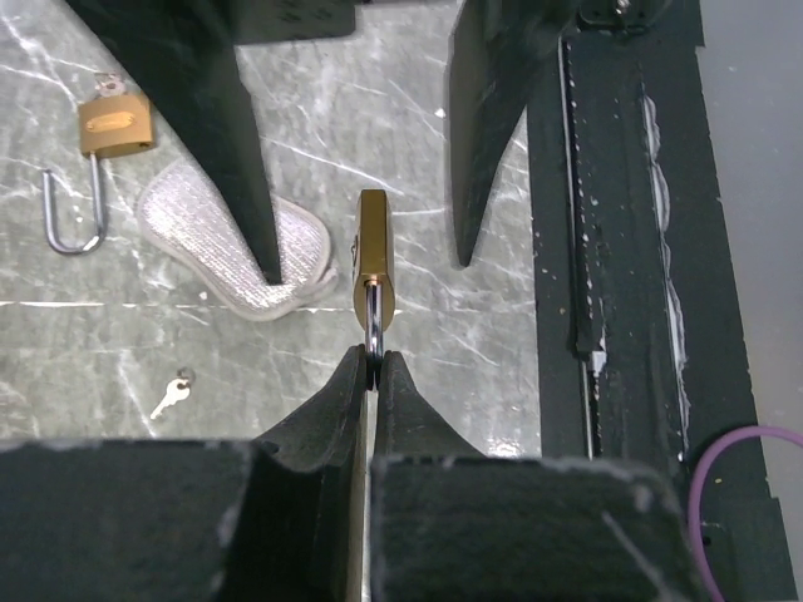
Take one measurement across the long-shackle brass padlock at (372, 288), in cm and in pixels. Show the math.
Actual span ≈ 1.1 cm
Edge pixels: (354, 289), (393, 288)
Apparent span = √((393 − 354)² + (289 − 288)²) = 39 px
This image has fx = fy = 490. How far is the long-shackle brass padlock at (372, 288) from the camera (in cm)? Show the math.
Distance = focal length × actual span ÷ apparent span = 490 × 1.1 ÷ 39 = 13.8 cm
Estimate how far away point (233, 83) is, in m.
0.13
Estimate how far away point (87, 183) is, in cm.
39.3
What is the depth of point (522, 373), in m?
0.37
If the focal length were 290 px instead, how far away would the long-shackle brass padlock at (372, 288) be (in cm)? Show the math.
Distance = focal length × actual span ÷ apparent span = 290 × 1.1 ÷ 39 = 8.2 cm
